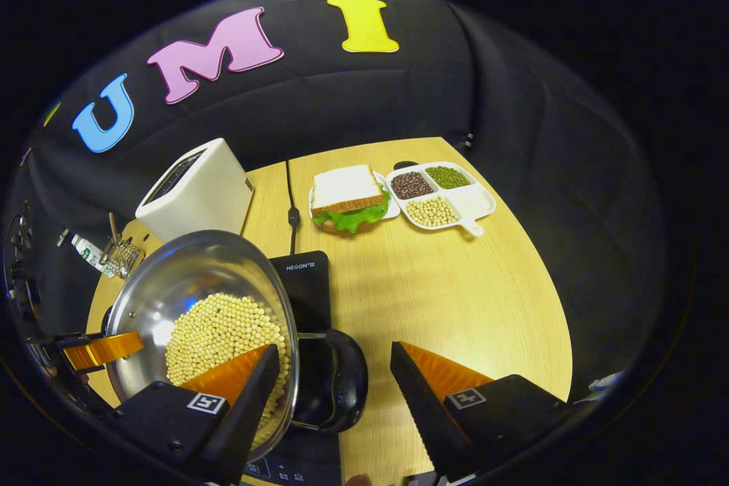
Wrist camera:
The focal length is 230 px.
1. How wide is the sandwich near x=350, y=199, so I know how far to open the claw? (in cm)
11.0 cm
2. Estimate how far from the lens the white toaster near x=196, y=199 is. (in cm)
26.9 cm
3. need distance the white toaster near x=196, y=199 to the sandwich near x=350, y=199
(in cm)
21.7 cm
